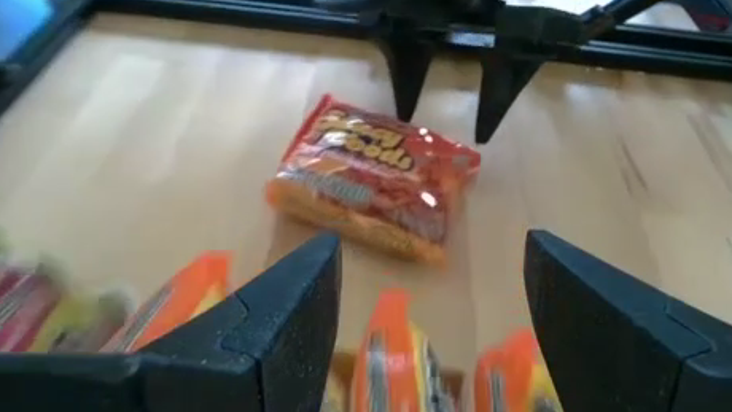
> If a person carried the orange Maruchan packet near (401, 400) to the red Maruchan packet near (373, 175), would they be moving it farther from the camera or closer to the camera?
Farther
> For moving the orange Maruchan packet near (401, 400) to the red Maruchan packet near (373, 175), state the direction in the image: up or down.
Up
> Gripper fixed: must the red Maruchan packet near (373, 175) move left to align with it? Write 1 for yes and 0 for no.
0
